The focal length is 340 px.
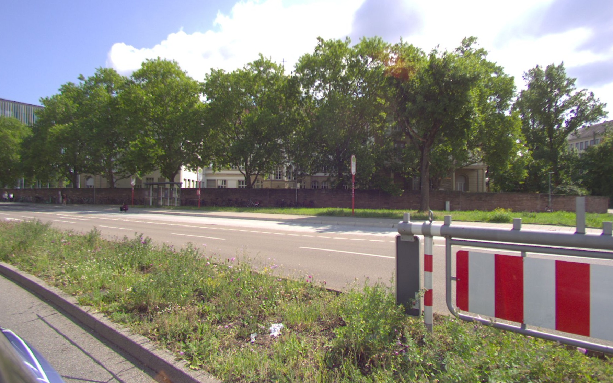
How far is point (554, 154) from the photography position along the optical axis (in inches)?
2066

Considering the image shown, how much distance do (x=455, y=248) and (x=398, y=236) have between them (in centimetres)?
375

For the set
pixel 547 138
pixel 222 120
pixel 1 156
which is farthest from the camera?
pixel 1 156

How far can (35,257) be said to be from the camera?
6455mm

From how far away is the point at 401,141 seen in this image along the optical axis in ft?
171

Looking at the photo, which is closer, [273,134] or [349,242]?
[349,242]

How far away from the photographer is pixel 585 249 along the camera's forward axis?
878 cm

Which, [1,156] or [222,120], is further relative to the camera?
[1,156]

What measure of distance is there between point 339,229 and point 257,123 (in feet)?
71.3

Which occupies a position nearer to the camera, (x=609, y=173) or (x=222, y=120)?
(x=222, y=120)

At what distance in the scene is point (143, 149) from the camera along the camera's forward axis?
122ft

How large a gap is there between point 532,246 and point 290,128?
33.6m

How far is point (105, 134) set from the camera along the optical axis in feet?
130

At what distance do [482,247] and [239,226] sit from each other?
38.1 feet

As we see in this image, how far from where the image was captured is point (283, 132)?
36867 millimetres

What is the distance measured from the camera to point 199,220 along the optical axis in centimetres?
2143

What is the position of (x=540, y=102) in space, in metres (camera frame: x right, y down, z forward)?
(34.60, -12.85, 50.72)

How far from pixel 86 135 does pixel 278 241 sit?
126 ft

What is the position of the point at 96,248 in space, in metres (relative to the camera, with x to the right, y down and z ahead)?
(-4.38, 1.17, 7.16)

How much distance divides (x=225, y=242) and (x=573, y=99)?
59.3 meters

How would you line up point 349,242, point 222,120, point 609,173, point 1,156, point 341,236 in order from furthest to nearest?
point 1,156 > point 609,173 > point 222,120 > point 341,236 > point 349,242

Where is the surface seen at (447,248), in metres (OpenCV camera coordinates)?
(3.64, 1.43, 8.85)

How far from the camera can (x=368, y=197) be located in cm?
3945
